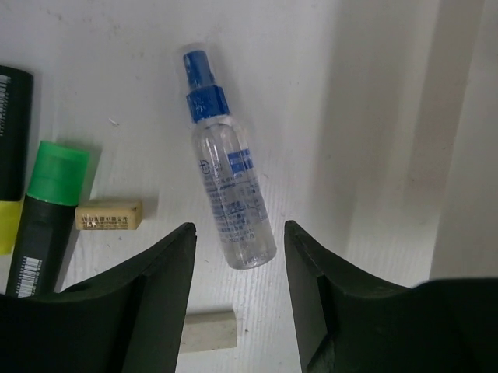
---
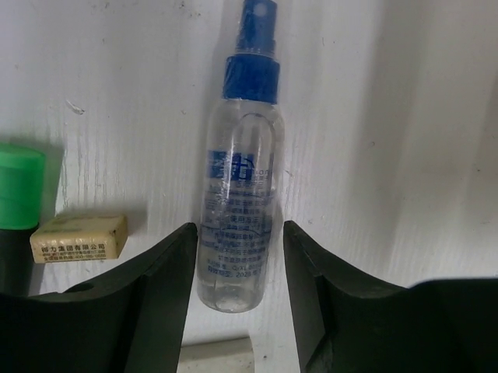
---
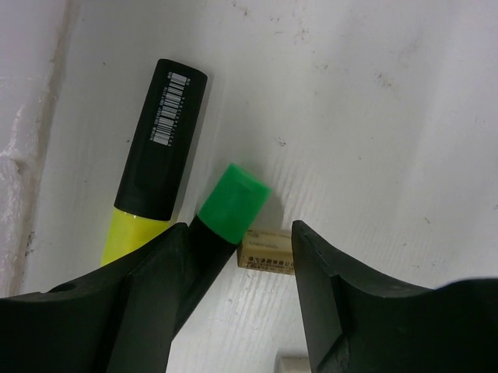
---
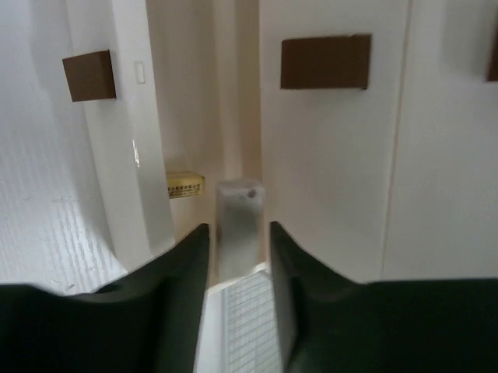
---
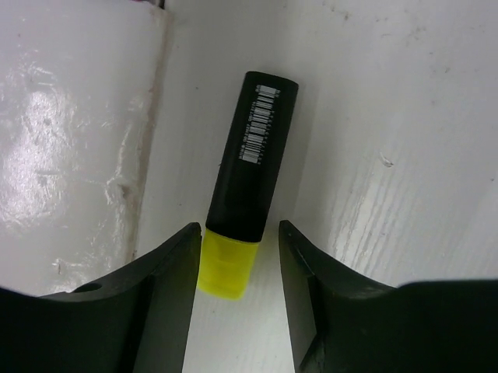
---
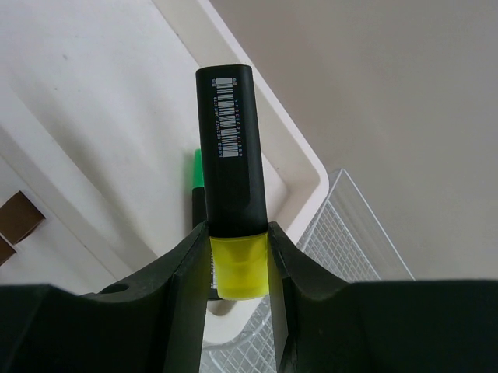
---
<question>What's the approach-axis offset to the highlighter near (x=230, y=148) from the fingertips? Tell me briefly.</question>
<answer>About 0.5 in along the axis.</answer>
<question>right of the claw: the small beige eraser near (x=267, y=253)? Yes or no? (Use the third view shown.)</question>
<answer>Yes.</answer>
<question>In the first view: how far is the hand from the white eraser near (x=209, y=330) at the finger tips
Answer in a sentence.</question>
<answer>The fingertips are 3.8 in from the white eraser near (x=209, y=330).</answer>
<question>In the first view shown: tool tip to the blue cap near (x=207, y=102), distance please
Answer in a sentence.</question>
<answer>That's about 2.9 in.</answer>
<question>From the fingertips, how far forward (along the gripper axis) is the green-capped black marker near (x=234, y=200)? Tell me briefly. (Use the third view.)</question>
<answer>Roughly 0.4 in.</answer>
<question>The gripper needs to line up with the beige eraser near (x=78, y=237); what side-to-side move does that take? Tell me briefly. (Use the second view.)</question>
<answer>Estimate: 2.6 in left.</answer>
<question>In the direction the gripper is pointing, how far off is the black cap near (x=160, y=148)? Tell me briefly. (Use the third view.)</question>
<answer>Around 1.0 in to go.</answer>
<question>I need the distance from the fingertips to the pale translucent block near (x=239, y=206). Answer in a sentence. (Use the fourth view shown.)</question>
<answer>I estimate 0.6 in.</answer>
